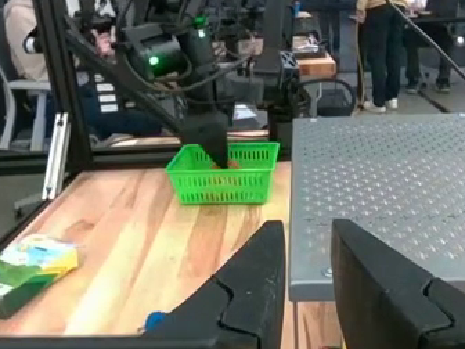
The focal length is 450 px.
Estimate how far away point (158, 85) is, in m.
0.579
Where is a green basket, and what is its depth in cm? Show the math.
Position in the image: (206, 186)
Edge pixels: (169, 174), (271, 172)
Size in pixels = sqrt((271 - 169)^2 + (174 - 172)^2) = 102 px
Physical size ≈ 14.1 cm
Distance from the camera = focal length * physical size / size in pixels = 450 * 14.1 / 102 = 62.2 cm
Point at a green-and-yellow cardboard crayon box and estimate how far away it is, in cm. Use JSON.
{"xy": [3, 283], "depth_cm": 43.6}
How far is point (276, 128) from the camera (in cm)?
76.4
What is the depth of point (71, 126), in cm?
74.5
